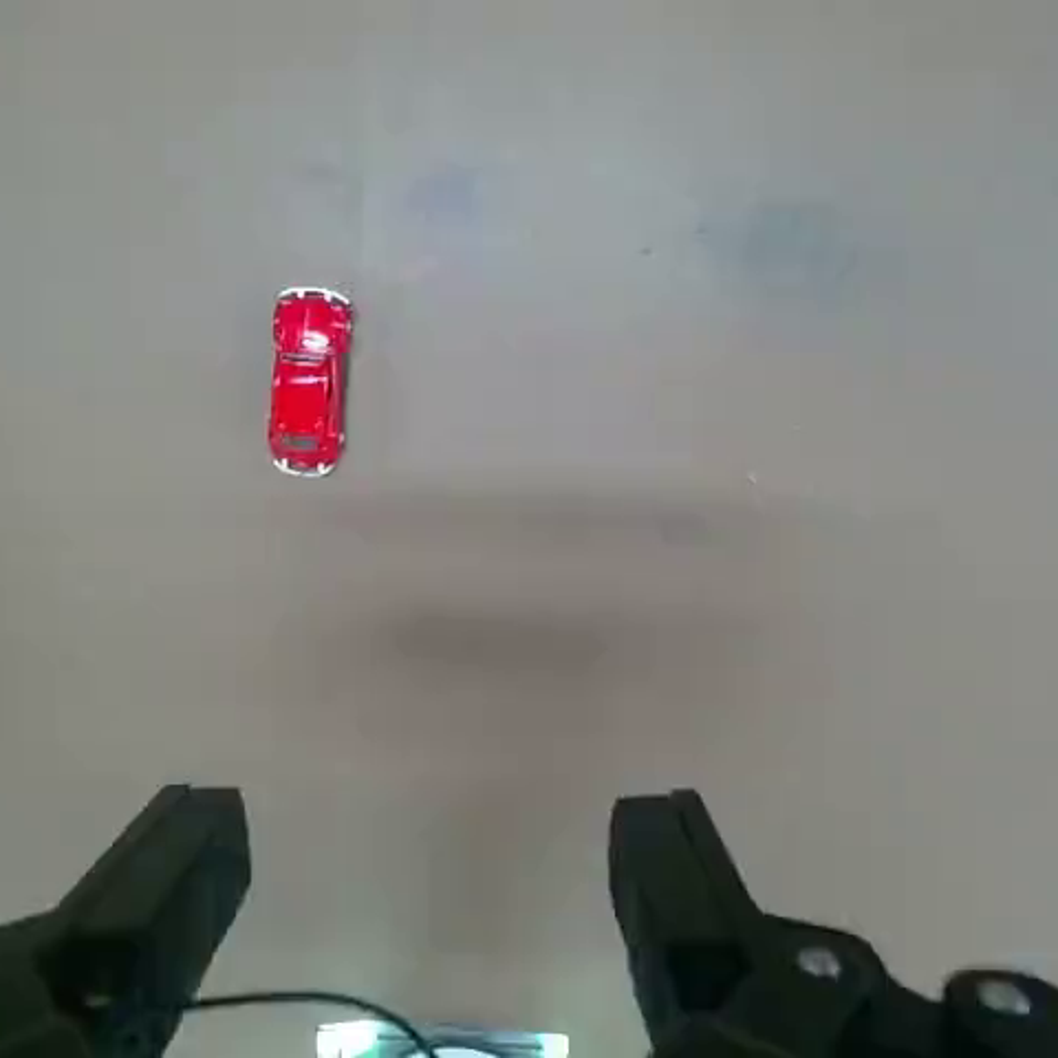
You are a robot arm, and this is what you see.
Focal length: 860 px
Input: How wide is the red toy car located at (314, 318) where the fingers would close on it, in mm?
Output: about 42 millimetres
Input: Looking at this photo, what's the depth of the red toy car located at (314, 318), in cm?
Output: about 51.2 centimetres
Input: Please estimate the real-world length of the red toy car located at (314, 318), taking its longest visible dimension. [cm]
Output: about 11.7 centimetres
